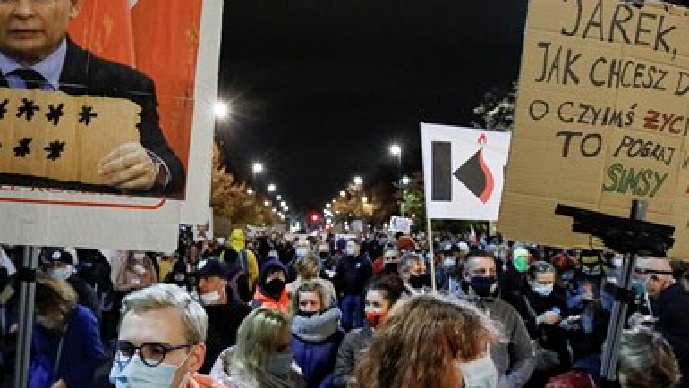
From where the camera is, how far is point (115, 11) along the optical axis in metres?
2.39

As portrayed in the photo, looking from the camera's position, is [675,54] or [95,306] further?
[95,306]

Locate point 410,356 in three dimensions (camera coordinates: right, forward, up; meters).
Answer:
(0.25, 2.67, -0.63)

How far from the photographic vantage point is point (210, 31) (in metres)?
2.43

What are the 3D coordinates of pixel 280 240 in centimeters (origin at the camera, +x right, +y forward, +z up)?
(-322, 3431, -232)

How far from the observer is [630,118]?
2.96 m

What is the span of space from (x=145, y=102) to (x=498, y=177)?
5.14 metres

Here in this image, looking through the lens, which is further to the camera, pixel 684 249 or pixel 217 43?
pixel 684 249

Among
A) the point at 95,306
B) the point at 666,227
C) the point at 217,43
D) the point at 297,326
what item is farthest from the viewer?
the point at 95,306

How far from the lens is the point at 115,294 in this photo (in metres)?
9.62

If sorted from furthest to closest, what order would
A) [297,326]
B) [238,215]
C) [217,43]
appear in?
[238,215], [297,326], [217,43]

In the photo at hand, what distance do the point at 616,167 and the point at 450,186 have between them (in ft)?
12.8

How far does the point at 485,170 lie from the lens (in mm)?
6942

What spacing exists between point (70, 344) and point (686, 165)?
4.20 metres

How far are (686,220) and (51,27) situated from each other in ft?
8.63

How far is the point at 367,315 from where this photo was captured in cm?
579

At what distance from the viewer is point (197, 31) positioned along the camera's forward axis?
2.43 meters

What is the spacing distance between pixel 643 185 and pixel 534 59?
69 centimetres

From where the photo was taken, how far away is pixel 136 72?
2.38 m

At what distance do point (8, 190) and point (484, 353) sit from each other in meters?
1.89

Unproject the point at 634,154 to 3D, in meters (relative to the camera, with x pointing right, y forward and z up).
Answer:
(1.18, 2.94, 0.16)

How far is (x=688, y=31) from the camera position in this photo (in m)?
3.04

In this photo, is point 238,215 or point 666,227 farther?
point 238,215
